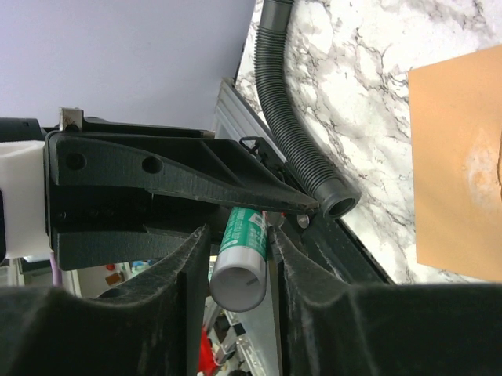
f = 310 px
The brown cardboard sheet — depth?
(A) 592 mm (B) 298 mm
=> (B) 298 mm
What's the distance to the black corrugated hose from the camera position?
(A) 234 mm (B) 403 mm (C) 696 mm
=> (B) 403 mm
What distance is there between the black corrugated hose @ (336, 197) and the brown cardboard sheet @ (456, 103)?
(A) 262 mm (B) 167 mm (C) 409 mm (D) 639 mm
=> (B) 167 mm
